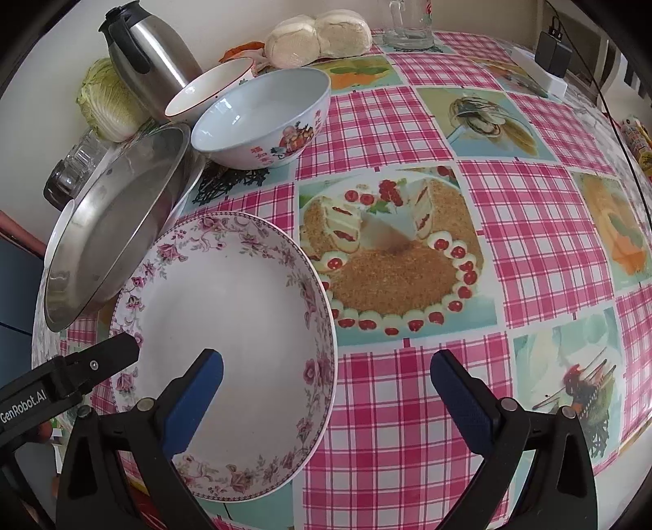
I'm trying to tell which is farther from the camera, the red-rimmed white bowl at (208, 89) or pixel (432, 324).
=> The red-rimmed white bowl at (208, 89).
The table at (407, 122): less than 10 cm from camera? (Y/N)
=> N.
Taking depth into account, what's the distance between the floral plate at (228, 326) and the red-rimmed white bowl at (208, 89)?
=> 29.2 cm.
How far from the camera would you say the floral plate at (228, 326) is?
=> 14.6 cm.
Give me the difference in range between pixel (224, 185) and pixel (342, 364), the first being farther.
=> 6.9 cm.
pixel (357, 132) further from lens than pixel (482, 243)
(Y/N)
=> Y.
